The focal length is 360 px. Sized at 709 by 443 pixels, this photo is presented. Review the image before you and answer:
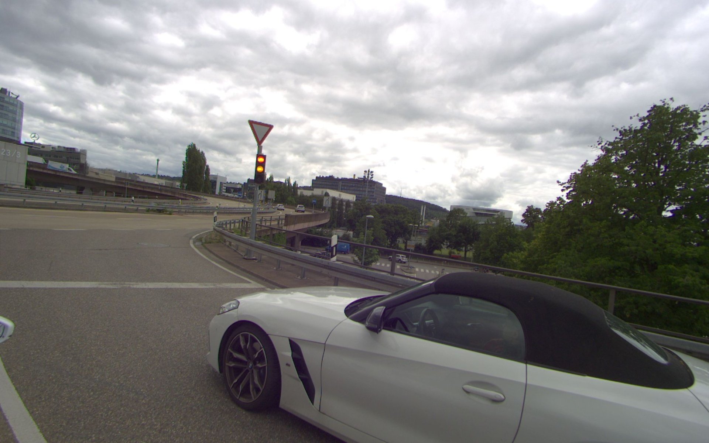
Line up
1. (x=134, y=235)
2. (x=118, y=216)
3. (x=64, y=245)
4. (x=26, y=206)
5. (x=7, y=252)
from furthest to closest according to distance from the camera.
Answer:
(x=118, y=216) → (x=26, y=206) → (x=134, y=235) → (x=64, y=245) → (x=7, y=252)

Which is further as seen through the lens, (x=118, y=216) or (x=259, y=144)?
(x=118, y=216)

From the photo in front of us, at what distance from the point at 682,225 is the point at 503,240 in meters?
39.0

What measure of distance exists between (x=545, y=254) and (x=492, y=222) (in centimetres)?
3939

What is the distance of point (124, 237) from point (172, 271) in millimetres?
7415

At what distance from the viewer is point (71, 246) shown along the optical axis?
10.2 meters

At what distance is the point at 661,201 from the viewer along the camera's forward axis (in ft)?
51.9

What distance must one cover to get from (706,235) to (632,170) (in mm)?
4069

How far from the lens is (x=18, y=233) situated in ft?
38.1

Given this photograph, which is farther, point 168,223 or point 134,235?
point 168,223

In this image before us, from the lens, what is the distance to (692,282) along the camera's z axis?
10810mm

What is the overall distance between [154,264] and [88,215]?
19.2 meters

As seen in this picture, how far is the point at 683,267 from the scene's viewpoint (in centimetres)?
1192

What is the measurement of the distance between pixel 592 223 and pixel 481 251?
4038 centimetres

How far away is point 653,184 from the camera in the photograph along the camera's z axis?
1649 centimetres

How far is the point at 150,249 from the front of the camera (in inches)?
466

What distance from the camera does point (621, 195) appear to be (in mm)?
13710

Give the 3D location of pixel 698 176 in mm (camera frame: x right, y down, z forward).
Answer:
(14975, -2317, 15953)

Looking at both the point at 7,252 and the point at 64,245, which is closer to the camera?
the point at 7,252

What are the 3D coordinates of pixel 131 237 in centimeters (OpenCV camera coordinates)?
(-907, 24, 1470)

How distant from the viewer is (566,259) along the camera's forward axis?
1667 centimetres

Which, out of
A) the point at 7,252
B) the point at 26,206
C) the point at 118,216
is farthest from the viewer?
the point at 118,216

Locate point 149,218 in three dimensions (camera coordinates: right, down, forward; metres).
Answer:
(-15.81, -0.95, 27.86)
